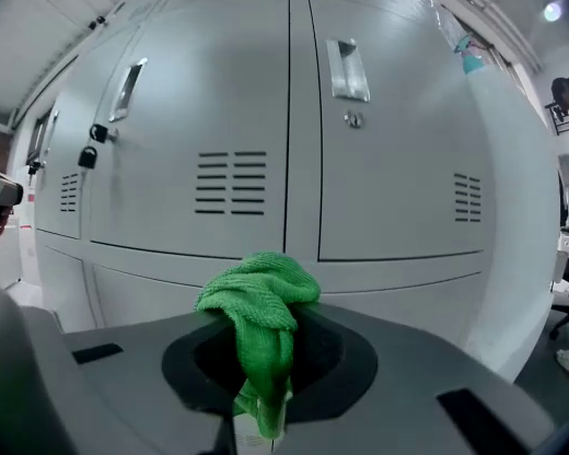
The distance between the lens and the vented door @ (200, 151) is 14.0 cm.
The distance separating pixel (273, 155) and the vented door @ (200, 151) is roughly 7.1 cm.
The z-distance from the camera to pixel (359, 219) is 14.6 cm.
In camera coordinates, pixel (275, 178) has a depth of 14.3 cm.
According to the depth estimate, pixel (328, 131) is 14.0 cm from the camera.
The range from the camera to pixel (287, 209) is 14.5 cm.
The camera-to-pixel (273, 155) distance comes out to 14.1 cm.
